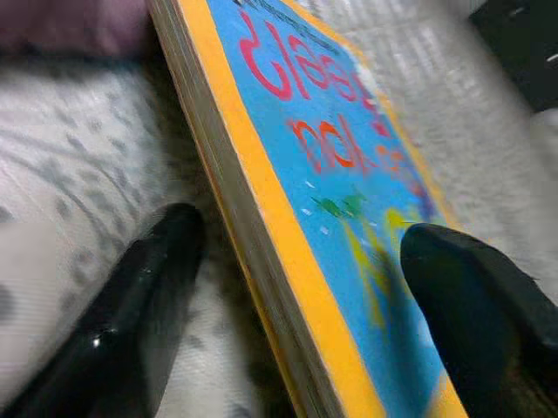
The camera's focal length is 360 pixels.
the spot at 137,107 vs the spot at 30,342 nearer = spot at 30,342
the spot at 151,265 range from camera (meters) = 0.067
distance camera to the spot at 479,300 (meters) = 0.069
